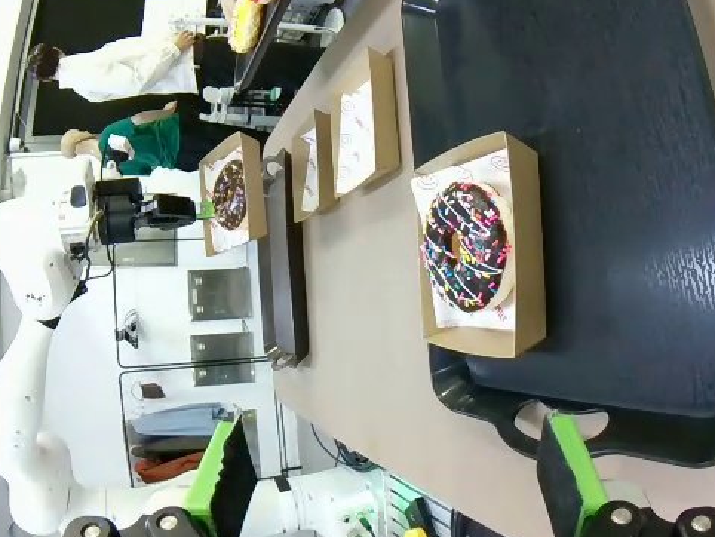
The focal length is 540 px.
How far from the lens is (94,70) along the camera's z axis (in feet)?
6.872

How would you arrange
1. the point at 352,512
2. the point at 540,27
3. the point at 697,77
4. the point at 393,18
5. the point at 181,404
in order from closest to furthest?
the point at 697,77, the point at 540,27, the point at 393,18, the point at 352,512, the point at 181,404

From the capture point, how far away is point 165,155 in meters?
2.714

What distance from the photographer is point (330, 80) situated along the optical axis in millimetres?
746

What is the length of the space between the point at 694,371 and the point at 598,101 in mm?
162

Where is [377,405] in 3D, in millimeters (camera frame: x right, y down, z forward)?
(23, 160, 616)

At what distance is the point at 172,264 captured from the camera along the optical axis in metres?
4.158

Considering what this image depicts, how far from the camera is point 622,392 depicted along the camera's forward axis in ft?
0.903

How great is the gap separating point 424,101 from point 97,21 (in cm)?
499.7

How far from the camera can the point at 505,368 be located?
1.252ft

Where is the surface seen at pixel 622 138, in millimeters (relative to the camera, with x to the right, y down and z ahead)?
(147, -73, 270)

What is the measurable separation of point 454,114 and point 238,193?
0.318 metres

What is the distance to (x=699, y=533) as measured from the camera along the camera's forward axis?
0.077 meters

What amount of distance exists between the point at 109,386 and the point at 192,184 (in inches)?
69.58

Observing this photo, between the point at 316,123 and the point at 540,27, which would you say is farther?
the point at 316,123

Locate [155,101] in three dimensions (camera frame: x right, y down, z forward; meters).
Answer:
(-1.147, -0.939, 2.801)

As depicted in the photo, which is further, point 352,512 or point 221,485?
point 352,512

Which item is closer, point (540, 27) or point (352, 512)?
point (540, 27)

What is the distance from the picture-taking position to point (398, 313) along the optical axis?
558 millimetres

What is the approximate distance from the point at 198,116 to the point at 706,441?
2968 mm

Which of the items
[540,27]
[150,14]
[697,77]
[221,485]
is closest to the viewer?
[221,485]

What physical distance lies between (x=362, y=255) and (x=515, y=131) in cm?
31.7

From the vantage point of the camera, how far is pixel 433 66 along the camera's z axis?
17.94 inches
